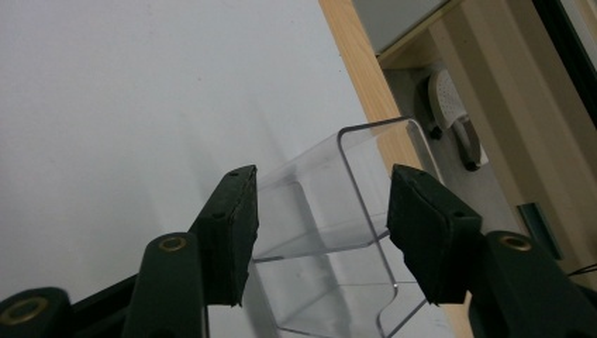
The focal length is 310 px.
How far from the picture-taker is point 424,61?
5.462 feet

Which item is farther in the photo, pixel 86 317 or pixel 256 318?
pixel 256 318

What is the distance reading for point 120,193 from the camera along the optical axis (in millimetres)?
157

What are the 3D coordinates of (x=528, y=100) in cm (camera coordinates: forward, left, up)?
(103.6, -78.8, 23.2)

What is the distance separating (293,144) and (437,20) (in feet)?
4.052

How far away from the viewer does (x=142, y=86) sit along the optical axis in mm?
181

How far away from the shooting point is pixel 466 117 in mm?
1725

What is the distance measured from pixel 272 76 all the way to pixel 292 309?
0.559 ft

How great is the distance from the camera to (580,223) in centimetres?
102.0

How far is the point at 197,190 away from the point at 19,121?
88mm

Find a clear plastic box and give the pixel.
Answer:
[331,233]

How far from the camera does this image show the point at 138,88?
0.179m

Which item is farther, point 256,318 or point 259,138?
point 259,138

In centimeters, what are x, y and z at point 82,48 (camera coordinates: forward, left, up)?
(16.7, 11.9, 6.6)

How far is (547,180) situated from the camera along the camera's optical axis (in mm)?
1056

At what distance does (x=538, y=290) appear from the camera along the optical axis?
0.178ft

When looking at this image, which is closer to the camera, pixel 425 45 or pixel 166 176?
pixel 166 176
